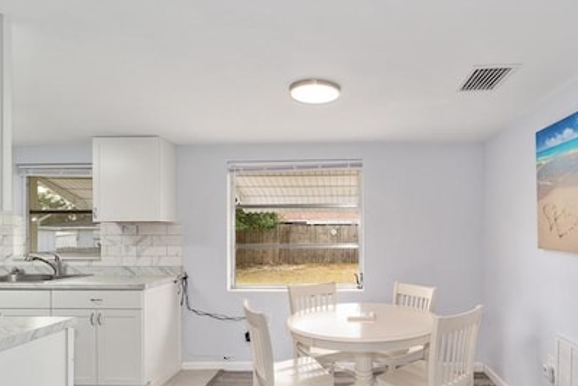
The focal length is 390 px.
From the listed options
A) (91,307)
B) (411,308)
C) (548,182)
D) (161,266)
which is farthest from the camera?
(161,266)

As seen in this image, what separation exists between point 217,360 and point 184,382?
38 cm

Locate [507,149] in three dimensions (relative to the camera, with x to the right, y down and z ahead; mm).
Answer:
(1826, -357, 3010)

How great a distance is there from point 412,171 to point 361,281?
120 cm

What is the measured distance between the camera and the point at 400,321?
96.1 inches

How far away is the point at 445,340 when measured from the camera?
1.91 meters

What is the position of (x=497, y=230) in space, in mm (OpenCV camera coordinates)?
(1861, 335, 3161)

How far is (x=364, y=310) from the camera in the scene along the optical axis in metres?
2.81

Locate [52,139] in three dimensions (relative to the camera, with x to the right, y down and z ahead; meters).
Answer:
(-2.14, -0.46, 4.10)

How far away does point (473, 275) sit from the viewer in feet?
11.5

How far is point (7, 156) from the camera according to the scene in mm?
1838

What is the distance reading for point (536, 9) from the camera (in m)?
1.47

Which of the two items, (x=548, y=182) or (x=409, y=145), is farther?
(x=409, y=145)

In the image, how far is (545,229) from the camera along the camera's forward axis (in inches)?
87.9

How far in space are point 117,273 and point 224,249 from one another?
108 centimetres

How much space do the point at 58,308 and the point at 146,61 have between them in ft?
7.75

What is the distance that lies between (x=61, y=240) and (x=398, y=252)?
3462 mm

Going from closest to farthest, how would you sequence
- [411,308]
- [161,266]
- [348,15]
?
[348,15] → [411,308] → [161,266]

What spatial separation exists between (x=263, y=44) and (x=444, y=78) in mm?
1033

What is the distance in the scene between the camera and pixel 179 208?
4.12 m

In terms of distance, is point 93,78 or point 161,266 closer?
point 93,78

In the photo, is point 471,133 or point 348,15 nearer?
point 348,15

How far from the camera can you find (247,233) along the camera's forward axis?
418 cm
